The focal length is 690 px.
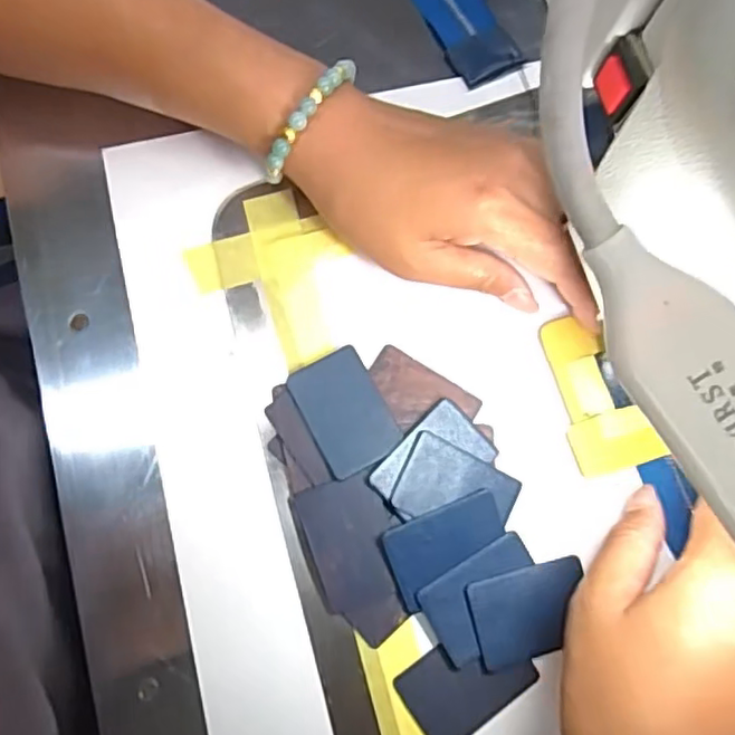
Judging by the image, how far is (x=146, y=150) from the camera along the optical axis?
333mm

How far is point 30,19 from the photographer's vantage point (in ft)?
0.916

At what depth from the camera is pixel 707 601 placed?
229 millimetres

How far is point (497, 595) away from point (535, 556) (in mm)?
23

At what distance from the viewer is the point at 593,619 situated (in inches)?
9.82

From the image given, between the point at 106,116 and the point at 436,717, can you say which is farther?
the point at 106,116

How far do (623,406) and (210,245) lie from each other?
0.203m

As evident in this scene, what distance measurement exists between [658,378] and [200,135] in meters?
0.261

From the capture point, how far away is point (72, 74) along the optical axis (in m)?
0.302

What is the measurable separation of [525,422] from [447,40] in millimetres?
201

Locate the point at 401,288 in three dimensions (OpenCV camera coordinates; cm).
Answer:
(1.6, -3.7, 32.7)

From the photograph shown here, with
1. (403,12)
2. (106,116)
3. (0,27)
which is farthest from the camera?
(403,12)

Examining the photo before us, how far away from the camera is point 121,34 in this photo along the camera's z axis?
27.9cm

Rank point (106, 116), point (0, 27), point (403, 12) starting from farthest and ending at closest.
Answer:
point (403, 12) → point (106, 116) → point (0, 27)

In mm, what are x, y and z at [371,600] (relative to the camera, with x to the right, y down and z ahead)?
(1, 97, 295)

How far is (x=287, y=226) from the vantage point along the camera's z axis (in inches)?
12.93

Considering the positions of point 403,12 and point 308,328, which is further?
point 403,12

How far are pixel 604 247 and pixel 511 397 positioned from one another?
17.6 cm

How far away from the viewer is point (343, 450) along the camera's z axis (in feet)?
0.996

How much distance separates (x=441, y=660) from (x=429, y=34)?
0.990 ft

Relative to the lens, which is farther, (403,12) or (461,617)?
(403,12)

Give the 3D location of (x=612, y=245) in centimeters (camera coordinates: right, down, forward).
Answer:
(5.2, -2.6, 14.8)

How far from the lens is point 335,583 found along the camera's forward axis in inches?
11.56
